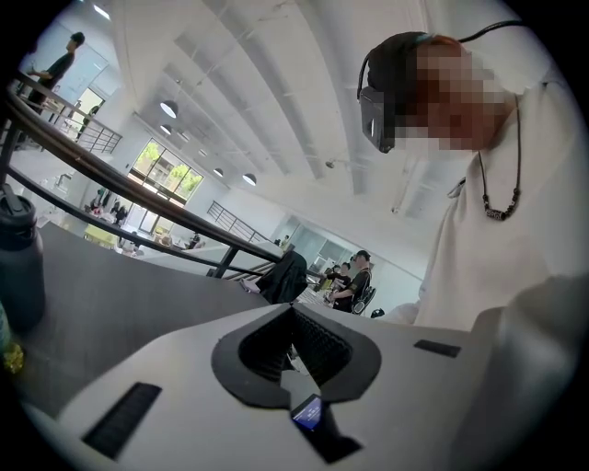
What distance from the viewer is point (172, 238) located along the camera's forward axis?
510.0 centimetres

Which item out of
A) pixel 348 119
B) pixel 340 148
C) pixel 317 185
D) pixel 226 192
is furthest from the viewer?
pixel 226 192

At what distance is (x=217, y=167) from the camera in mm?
5376

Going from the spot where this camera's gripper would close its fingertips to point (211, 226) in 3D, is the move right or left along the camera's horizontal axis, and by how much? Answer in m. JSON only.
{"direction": "left", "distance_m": 0.460}

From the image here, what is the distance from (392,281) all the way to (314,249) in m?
2.575

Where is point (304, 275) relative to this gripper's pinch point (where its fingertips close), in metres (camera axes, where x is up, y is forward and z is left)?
(-0.308, 1.142, -0.092)

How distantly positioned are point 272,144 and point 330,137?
1.962m

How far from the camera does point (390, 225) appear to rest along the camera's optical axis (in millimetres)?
3063

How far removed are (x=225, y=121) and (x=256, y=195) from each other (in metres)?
2.789

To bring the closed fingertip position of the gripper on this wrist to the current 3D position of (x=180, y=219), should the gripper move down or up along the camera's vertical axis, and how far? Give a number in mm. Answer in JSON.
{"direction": "up", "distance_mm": 134}

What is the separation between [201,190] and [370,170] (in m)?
6.470

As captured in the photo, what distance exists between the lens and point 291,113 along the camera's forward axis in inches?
93.19

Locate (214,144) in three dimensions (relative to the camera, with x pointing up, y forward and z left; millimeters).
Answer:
(3753, 4653, 3205)

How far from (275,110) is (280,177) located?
257.0 centimetres

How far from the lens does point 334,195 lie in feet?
12.905

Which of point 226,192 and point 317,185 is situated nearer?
point 317,185

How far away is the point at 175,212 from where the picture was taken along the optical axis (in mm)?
527

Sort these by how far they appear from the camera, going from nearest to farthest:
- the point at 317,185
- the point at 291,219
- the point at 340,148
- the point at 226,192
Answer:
the point at 340,148 → the point at 317,185 → the point at 291,219 → the point at 226,192

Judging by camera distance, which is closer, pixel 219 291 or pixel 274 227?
pixel 219 291

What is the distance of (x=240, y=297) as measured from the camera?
73.5 cm

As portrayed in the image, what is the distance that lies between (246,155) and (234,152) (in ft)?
2.233

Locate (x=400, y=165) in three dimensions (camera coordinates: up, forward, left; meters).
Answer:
(1.275, 1.962, -1.916)

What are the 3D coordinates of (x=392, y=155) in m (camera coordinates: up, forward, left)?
(1.420, 1.944, -1.744)

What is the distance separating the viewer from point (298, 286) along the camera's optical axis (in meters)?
1.187

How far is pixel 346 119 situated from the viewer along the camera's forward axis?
178.7 cm

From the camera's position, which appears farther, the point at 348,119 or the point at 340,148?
the point at 340,148

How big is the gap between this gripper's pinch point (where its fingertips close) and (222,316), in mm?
572
